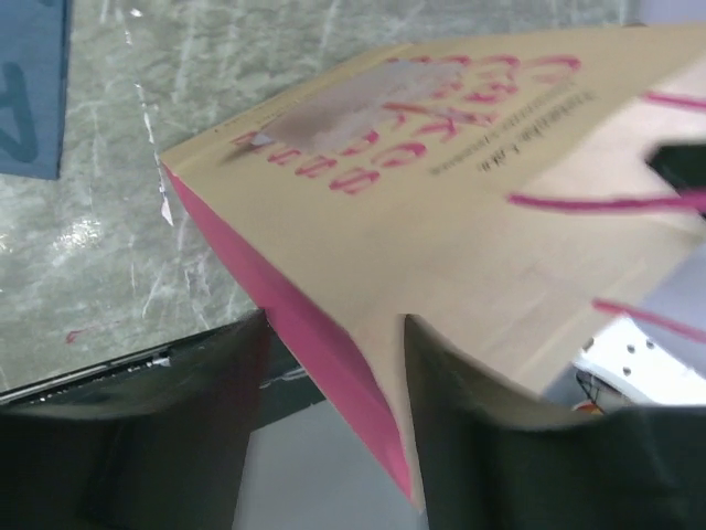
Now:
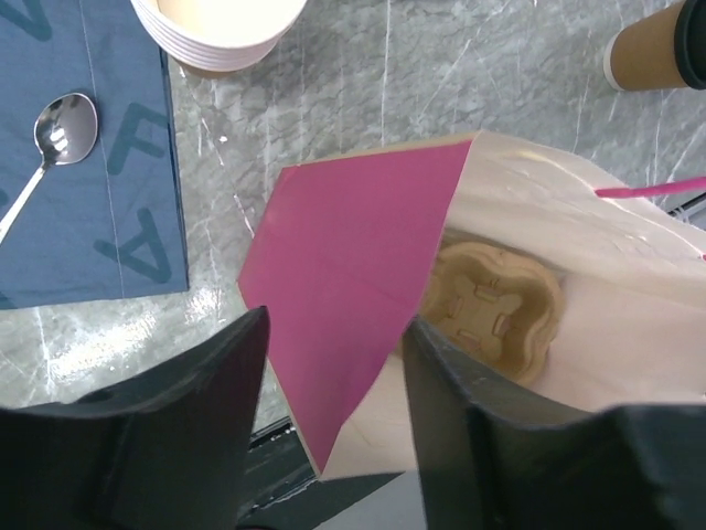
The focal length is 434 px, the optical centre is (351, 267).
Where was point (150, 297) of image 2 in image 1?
[3, 176]
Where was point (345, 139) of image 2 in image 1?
[277, 62]
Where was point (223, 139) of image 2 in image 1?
[135, 13]
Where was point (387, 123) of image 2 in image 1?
[325, 59]
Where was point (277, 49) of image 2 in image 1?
out of view
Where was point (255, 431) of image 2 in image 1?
[110, 358]
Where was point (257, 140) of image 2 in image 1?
[178, 29]
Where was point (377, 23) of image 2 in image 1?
out of view
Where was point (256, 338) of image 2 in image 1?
on the gripper
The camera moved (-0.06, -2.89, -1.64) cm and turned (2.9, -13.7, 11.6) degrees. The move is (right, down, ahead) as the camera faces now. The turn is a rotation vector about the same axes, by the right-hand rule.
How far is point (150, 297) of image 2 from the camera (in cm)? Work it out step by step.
Match in image 1: (3, 176)
Lens distortion: small
Corrected for the turn = (3, 176) rotated by (-2.9, 13.7, -11.6) degrees = (142, 261)
Disparity in y = 261 − 297 = -36 px
Pixels from centre = 261 − 267 = -6 px
Depth = (focal length × move down − pixels from centre × move ahead) / disparity = (434 × (-2.89) − (-6) × (-1.64)) / (-36) = (-1254.26 − 9.84) / (-36) = -1264.1 / (-36) = 35.1 cm
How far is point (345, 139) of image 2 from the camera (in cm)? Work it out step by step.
Match in image 1: (277, 62)
Lens distortion: small
Corrected for the turn = (277, 62) rotated by (-2.9, 13.7, -11.6) degrees = (346, 100)
Disparity in y = 100 − 139 = -39 px
Pixels from centre = 100 − 267 = -167 px
Depth = (focal length × move down − pixels from centre × move ahead) / disparity = (434 × (-2.89) − (-167) × (-1.64)) / (-39) = (-1254.26 − 273.88) / (-39) = -1528.14 / (-39) = 39.2 cm
